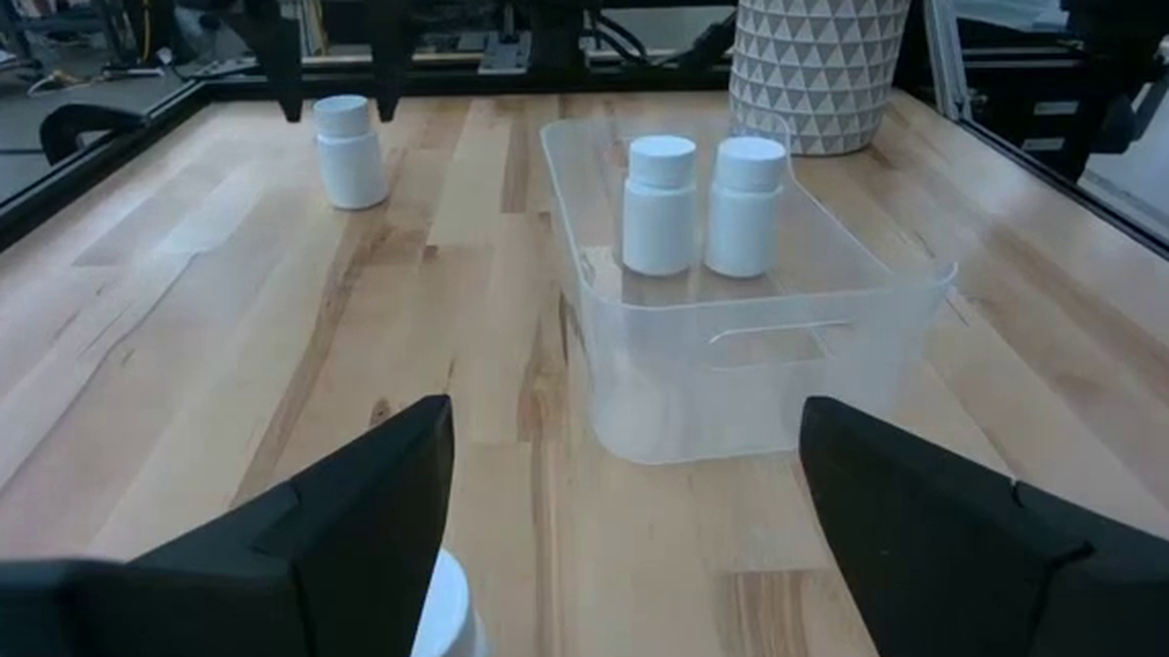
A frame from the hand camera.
What are the camera-frame x, y, z coordinates of the bottle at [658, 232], in cm? The axes are x right, y down, z forward.
(5.2, -4.6, 39.4)

